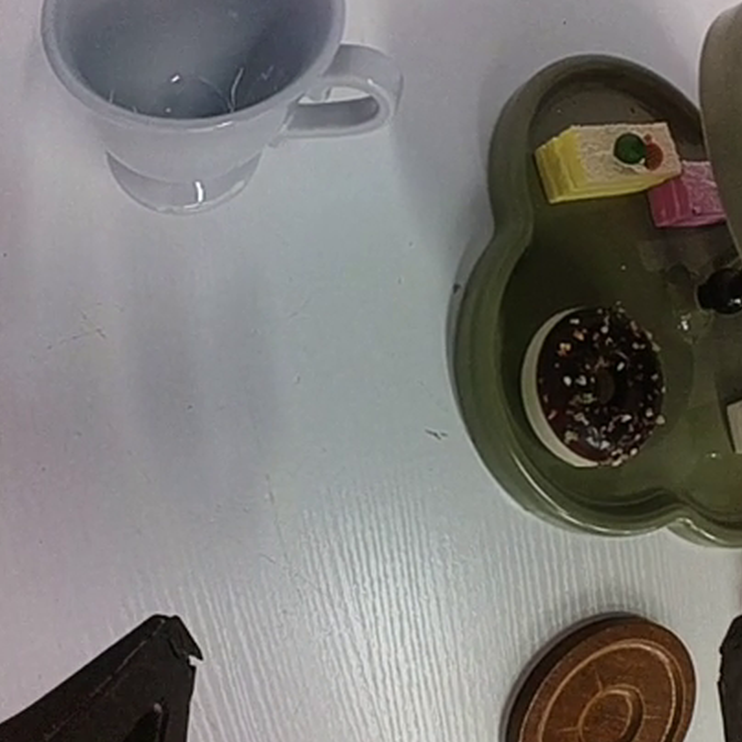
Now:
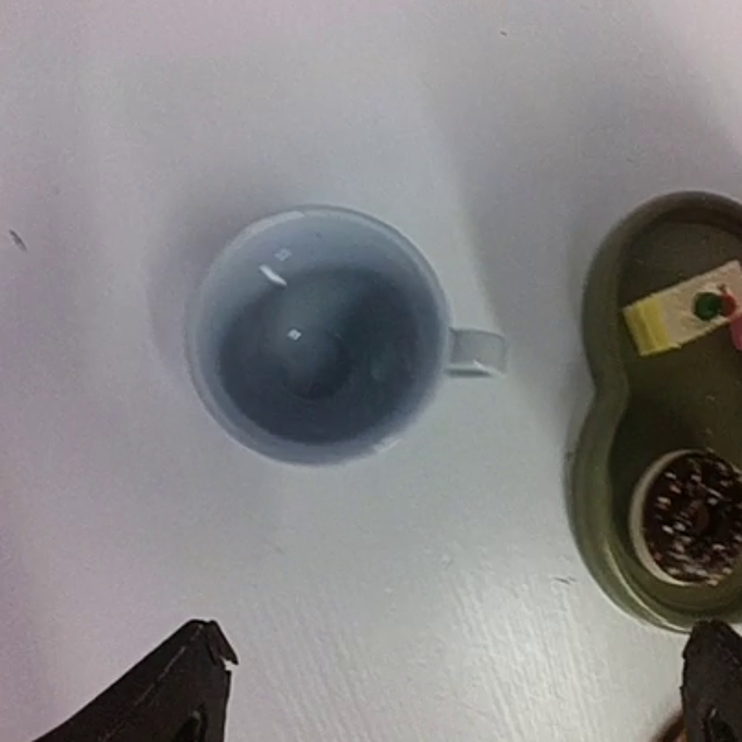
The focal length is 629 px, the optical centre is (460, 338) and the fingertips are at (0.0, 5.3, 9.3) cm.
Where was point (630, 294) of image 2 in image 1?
[545, 135]
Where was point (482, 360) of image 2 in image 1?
[368, 78]
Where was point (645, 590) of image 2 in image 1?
[533, 464]
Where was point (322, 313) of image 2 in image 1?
[207, 58]
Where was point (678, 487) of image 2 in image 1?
[583, 335]
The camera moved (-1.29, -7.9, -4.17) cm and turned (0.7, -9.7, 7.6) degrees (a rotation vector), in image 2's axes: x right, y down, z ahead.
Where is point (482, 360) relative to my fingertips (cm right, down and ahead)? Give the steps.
Same point in image 1: (368, 78)
Lens distortion: noticeable, but triangulation still works here
With the camera's turn undone = (368, 78) rotated by (-0.7, 9.7, -7.6) degrees = (443, 98)
Disparity in y = 98 - 360 = -262 px
Pixels from centre = 98 - 338 = -240 px
Depth = (focal length * move down - pixels from centre * move ahead) / disparity = (629 * (-7.9) - (-240) * (-4.17)) / (-262) = (-4969.1 - 1000.8) / (-262) = -5969.9 / (-262) = 22.8 cm
Right of the camera = (x - centre x) * depth / focal length = (482 - 460) * 22.8 / 629 = 0.8 cm
Down from the camera = (y - centre y) * depth / focal length = (360 - 338) * 22.8 / 629 = 0.8 cm
From the fingertips = (right, down, depth) - fingertips = (0.8, 0.8, 22.8) - (0.0, 5.3, 9.3) = (0.8, -4.5, 13.5) cm
Would closing now pinch that exact spot? no
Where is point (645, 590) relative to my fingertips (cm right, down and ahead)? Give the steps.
Same point in image 1: (533, 464)
Lens distortion: too large to triangulate
Depth by eye: about 29.1 cm
Right of the camera: about 9.4 cm
Down from the camera: about 12.7 cm
From the fingertips = (right, down, depth) - fingertips = (9.4, 12.7, 29.1) - (0.0, 5.3, 9.3) = (9.4, 7.4, 19.8) cm
Would closing now pinch that exact spot? no
